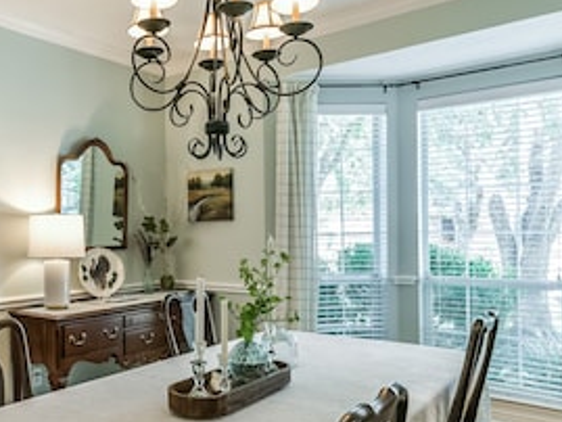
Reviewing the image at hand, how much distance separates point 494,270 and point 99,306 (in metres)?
2.77

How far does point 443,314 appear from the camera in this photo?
454cm

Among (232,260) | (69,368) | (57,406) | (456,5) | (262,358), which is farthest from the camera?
(232,260)

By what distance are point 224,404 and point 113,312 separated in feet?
6.02

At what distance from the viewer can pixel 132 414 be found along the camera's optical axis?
5.66 ft

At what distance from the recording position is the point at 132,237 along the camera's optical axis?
14.0ft

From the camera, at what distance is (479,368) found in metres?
2.35

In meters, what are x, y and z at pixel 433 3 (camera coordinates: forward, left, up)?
(3.77, -0.84, 1.25)

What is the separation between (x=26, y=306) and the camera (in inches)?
131

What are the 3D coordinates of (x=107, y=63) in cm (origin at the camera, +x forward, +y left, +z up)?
(406, 133, 113)

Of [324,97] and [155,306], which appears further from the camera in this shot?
[324,97]

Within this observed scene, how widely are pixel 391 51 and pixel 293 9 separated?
2.03 m

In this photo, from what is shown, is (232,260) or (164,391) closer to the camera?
(164,391)

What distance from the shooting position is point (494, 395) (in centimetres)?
442

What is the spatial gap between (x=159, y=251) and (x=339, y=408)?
2786mm

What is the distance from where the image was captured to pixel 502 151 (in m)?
4.42

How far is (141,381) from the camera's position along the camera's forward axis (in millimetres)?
2113

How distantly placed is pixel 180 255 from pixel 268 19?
268 centimetres

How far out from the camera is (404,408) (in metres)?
1.19

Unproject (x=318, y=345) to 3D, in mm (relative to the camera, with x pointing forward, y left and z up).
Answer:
(2931, -152, -682)

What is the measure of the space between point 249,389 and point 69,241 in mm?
1815

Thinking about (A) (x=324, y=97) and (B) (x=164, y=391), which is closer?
(B) (x=164, y=391)

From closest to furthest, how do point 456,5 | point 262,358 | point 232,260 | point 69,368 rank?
point 262,358
point 69,368
point 456,5
point 232,260
